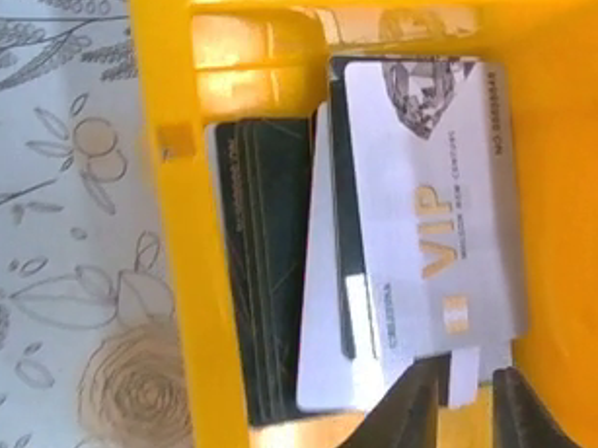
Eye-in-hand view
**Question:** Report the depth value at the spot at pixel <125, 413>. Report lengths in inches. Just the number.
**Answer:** 9.6

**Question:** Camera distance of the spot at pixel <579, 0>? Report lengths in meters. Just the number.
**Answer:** 0.192

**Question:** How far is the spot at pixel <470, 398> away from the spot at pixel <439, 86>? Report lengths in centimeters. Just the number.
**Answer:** 9.4

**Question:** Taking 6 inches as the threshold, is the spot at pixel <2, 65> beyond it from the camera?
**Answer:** Yes.

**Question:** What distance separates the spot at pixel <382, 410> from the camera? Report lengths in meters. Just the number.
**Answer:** 0.117

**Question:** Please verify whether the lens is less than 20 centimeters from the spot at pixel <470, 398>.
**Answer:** No.

